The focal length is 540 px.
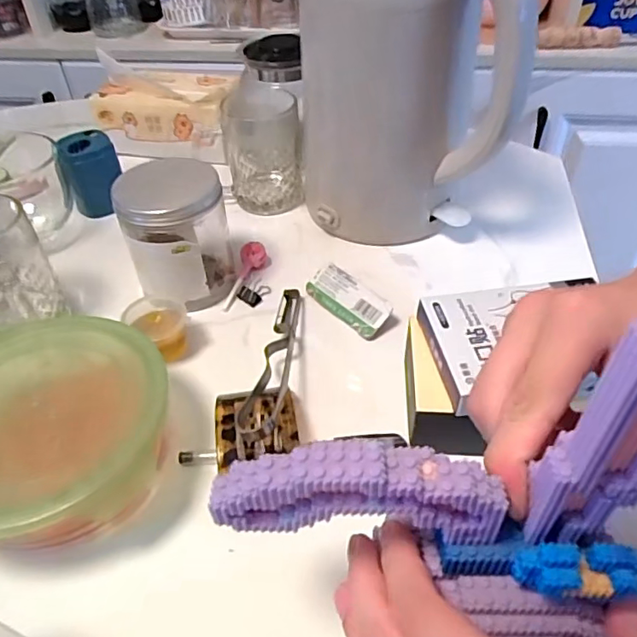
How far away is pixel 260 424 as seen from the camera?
14.51 inches

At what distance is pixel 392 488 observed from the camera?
187mm

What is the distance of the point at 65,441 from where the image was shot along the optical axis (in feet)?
0.98

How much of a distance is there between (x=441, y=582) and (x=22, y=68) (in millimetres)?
990

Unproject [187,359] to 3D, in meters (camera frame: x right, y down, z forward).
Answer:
(-0.101, 0.032, 0.418)

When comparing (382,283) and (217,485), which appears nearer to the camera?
(217,485)

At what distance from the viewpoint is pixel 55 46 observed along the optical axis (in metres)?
0.88

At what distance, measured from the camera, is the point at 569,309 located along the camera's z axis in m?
0.22

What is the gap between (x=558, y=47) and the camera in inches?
29.74

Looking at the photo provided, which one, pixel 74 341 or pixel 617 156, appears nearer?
pixel 74 341

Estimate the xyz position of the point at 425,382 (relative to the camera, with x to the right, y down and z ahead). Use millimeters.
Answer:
(66, 39, 337)

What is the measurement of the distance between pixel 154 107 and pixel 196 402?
1.237 ft

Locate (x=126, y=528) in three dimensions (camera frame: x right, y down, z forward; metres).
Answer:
(-0.113, 0.123, 0.319)

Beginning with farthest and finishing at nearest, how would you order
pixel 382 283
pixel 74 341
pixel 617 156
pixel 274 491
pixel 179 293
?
pixel 617 156
pixel 382 283
pixel 179 293
pixel 74 341
pixel 274 491

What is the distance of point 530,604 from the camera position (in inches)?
8.36

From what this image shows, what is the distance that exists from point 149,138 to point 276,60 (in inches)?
7.19

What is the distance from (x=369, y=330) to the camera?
42.5 centimetres

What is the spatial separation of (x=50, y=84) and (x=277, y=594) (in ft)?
3.00

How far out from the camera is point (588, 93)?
77.1 cm

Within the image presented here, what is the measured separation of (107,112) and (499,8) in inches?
17.23

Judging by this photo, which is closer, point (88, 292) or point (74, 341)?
point (74, 341)

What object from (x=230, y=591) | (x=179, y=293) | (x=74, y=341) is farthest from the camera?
(x=179, y=293)

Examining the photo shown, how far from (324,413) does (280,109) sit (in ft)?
1.11
